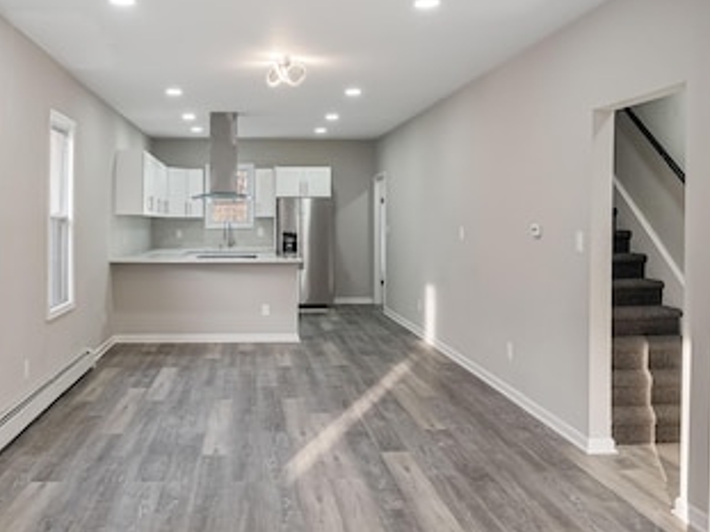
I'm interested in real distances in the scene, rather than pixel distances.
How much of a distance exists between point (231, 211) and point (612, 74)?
18.6 ft

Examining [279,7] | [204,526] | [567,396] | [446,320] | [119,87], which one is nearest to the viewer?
[204,526]

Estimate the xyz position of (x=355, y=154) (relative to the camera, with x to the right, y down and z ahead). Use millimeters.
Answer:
(-62, -1789, 9695)

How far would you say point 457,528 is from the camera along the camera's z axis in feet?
9.49

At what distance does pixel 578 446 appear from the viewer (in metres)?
4.00

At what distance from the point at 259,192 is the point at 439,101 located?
11.5 feet

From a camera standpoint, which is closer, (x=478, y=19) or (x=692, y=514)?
(x=692, y=514)

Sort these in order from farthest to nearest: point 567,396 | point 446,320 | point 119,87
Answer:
1. point 446,320
2. point 119,87
3. point 567,396

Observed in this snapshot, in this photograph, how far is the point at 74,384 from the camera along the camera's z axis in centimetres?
485

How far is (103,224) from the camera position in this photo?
6.21m

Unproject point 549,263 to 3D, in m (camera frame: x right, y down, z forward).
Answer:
(1.25, -0.04, 4.35)

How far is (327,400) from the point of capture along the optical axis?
4.78 metres

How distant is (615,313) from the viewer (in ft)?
14.7

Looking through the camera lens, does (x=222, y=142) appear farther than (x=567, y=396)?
Yes

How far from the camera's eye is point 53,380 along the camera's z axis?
437 centimetres

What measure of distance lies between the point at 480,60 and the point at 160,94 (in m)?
3.01

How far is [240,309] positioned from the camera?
6890 millimetres

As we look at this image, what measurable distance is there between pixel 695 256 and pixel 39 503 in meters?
3.24

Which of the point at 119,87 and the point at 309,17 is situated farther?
the point at 119,87

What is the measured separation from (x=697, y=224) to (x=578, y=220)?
0.98m

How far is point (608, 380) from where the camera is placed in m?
3.94

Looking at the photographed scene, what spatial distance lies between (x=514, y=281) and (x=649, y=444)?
4.42ft

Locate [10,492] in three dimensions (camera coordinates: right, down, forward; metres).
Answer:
(-1.73, 1.12, 2.95)
